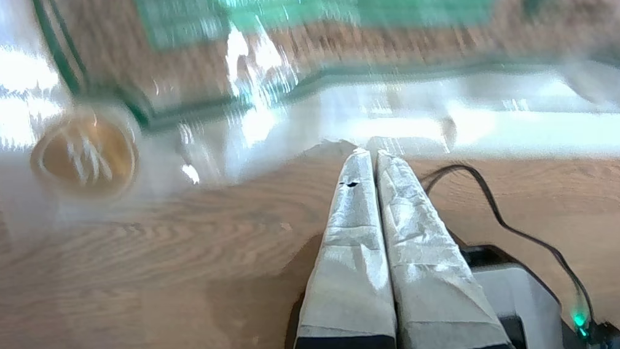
camera range to the spot at (91, 281) (inches): 32.4
camera range to the spot at (43, 292) (inches): 32.3
camera range to the spot at (278, 215) (inches): 32.2
camera range to the spot at (300, 206) (inches): 32.2
camera range to the spot at (232, 319) (inches): 34.5
camera range to the spot at (91, 341) (inches): 33.8
d(the spot at (43, 292), the spot at (91, 281)) (inches): 3.7
d(the spot at (300, 206), the spot at (116, 313)) (inches): 17.3
